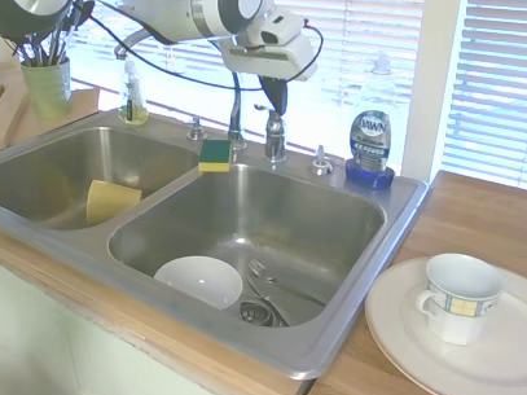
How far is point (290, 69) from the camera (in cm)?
85.5
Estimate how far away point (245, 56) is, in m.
0.920
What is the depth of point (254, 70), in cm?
92.7
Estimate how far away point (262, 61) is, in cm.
89.5
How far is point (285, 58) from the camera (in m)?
0.851
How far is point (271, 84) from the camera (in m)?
0.932
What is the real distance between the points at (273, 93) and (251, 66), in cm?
6.6
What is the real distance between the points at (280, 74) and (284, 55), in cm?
4.4
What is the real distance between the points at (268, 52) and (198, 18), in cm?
17.2
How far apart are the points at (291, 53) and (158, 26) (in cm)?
21.7
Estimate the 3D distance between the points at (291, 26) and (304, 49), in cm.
4.4
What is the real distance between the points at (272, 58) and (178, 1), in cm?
20.3
